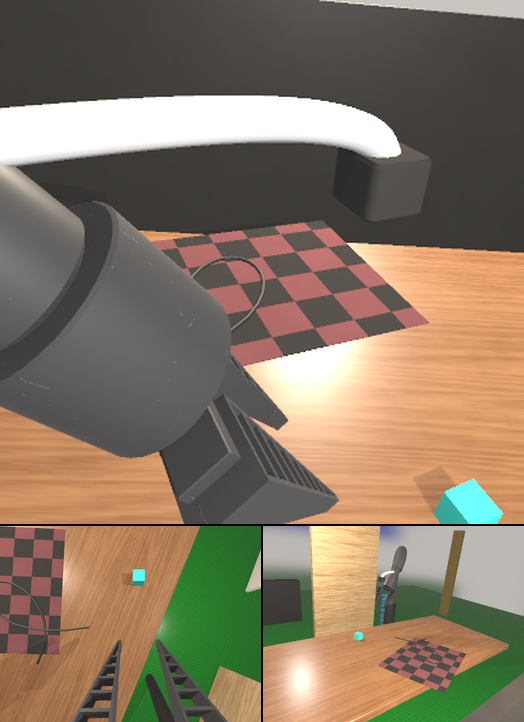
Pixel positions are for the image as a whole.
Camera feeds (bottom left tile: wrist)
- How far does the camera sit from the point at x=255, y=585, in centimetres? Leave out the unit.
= 95.1
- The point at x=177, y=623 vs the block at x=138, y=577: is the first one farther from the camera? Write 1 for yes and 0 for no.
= 1
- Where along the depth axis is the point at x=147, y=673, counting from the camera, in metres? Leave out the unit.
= 0.982
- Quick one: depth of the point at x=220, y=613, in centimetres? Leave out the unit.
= 101.5
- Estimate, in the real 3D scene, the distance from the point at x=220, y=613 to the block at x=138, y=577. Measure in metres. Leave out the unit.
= 1.200
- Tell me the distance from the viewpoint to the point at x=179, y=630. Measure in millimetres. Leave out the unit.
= 1001
